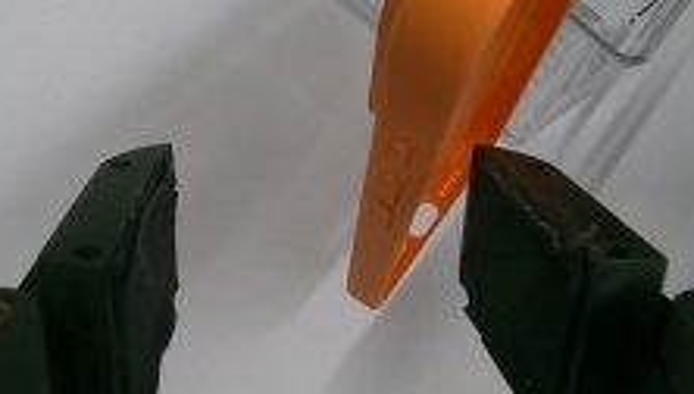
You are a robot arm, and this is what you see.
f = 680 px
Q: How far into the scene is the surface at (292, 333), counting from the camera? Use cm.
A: Roughly 24.9 cm.
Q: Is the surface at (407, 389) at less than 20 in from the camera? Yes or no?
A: Yes.
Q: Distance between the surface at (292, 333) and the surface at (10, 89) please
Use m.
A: Around 0.141 m, point to point.
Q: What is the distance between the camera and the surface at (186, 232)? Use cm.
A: About 24.9 cm from the camera.
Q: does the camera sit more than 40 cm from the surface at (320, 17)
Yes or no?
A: No.
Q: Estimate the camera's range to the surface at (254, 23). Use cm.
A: Depth: 29.0 cm.
